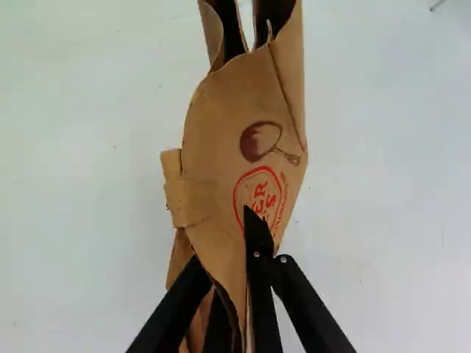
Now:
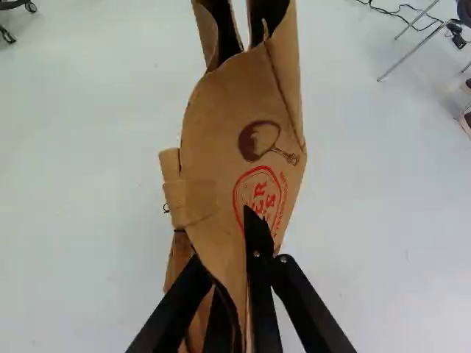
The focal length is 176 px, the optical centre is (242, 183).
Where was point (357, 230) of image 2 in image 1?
[388, 206]
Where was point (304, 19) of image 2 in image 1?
out of view
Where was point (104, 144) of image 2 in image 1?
[64, 93]
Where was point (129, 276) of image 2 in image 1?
[109, 258]
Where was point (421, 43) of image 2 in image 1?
out of view
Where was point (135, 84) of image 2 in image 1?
[99, 8]
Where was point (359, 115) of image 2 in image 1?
[405, 53]
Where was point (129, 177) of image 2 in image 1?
[98, 137]
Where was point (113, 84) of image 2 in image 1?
[71, 10]
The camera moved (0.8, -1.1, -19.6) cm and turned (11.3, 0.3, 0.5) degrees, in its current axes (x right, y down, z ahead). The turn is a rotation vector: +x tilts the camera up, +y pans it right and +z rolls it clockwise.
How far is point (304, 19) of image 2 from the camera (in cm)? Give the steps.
Same point in image 1: out of view, so can't triangulate
Estimated depth ≈ 131.5 cm
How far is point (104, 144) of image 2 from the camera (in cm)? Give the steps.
Same point in image 1: (64, 93)
Lens distortion: too large to triangulate
Estimated depth ≈ 97.6 cm
